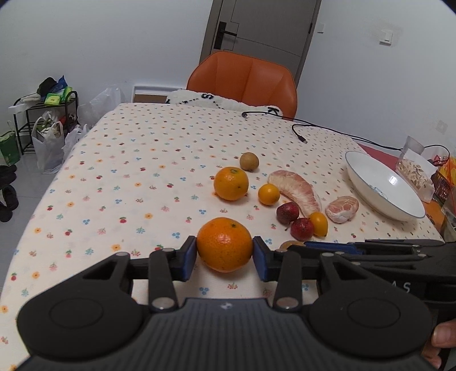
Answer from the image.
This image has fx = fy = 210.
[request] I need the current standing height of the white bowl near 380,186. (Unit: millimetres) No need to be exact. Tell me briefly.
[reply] I'd say 40 mm.
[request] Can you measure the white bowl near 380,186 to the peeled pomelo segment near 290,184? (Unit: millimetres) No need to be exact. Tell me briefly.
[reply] ~264 mm
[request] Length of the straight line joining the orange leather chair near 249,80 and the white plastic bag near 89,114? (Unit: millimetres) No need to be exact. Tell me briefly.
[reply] 1150 mm or so.
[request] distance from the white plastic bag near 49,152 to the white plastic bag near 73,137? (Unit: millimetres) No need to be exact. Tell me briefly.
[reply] Best guess: 281 mm.
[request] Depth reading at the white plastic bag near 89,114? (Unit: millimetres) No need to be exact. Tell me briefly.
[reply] Approximately 1227 mm.
